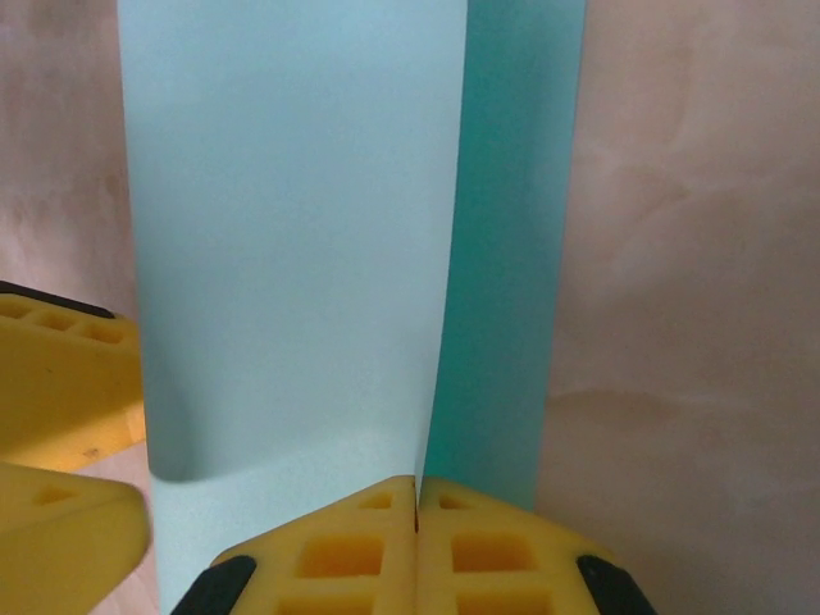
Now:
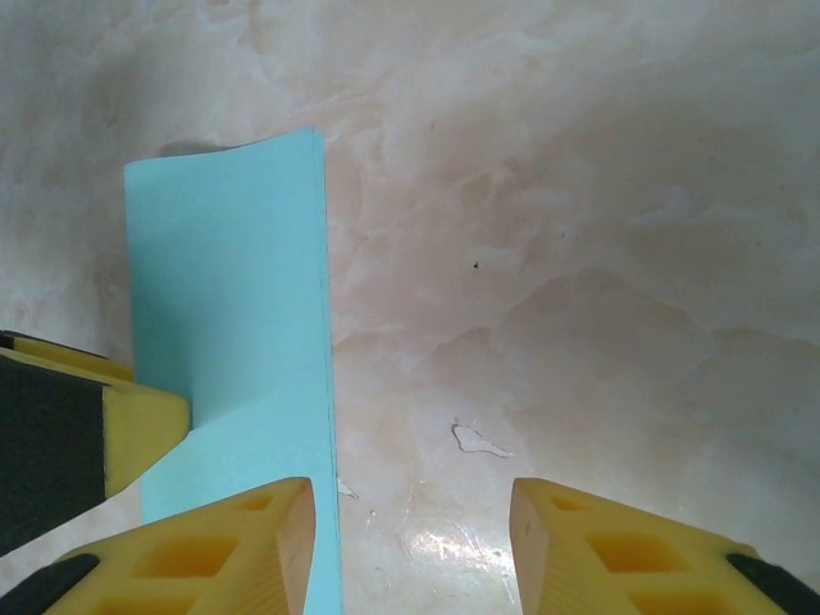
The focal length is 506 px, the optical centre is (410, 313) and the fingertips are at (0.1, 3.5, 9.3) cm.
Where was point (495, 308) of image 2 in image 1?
out of view
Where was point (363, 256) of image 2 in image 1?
[663, 235]
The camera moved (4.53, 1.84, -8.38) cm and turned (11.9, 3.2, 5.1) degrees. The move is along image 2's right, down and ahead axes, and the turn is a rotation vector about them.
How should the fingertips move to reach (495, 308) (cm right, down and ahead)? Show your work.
Same point in image 1: out of view, so can't triangulate
Depth: about 13.3 cm
Right of the camera = (x - centre x) * depth / focal length = (495 - 410) * 13.3 / 506 = 2.2 cm
Down from the camera = (y - centre y) * depth / focal length = (308 - 313) * 13.3 / 506 = -0.1 cm
From the fingertips = (right, down, depth) - fingertips = (2.2, -0.1, 13.3) - (0.1, 3.5, 9.3) = (2.1, -3.6, 4.0) cm
Between the fingers? no
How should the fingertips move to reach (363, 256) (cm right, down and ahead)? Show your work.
Same point in image 1: (663, 235)
Lens distortion: small
Corrected for the turn = (663, 235) rotated by (-11.9, -3.2, -5.1) degrees = (622, 321)
Parallax in x = 622 - 363 = 259 px
Pixels from centre = 622 - 410 = 212 px
Depth = (focal length * move right - pixels from centre * move ahead) / parallax = (506 * 4.53 - 212 * (-8.38)) / 259 = (2292.18 - (-1776.56)) / 259 = 4068.74 / 259 = 15.7 cm
Right of the camera = (x - centre x) * depth / focal length = (363 - 410) * 15.7 / 506 = -1.5 cm
Down from the camera = (y - centre y) * depth / focal length = (256 - 313) * 15.7 / 506 = -1.8 cm
From the fingertips = (right, down, depth) - fingertips = (-1.5, -1.8, 15.7) - (0.1, 3.5, 9.3) = (-1.6, -5.3, 6.4) cm
Between the fingers? no
